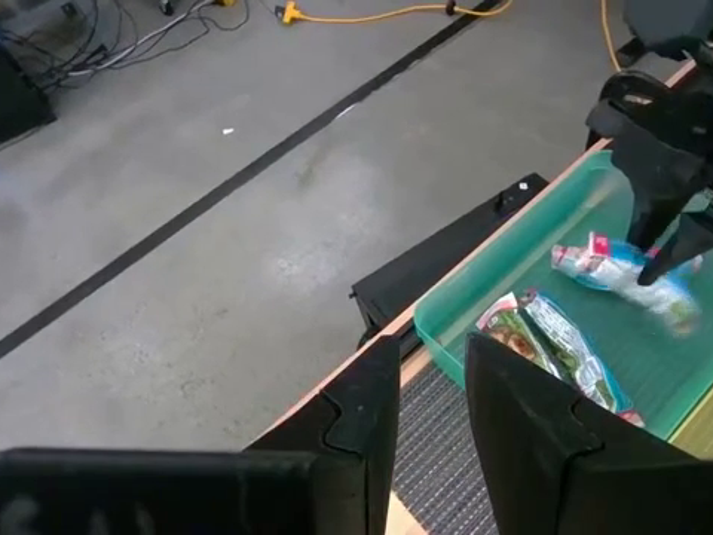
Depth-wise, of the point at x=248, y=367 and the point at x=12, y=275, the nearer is the point at x=248, y=367.
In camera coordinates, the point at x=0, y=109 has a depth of 6.5 feet.
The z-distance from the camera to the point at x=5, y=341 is 4.9 feet.
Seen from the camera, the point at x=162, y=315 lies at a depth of 4.7 feet.
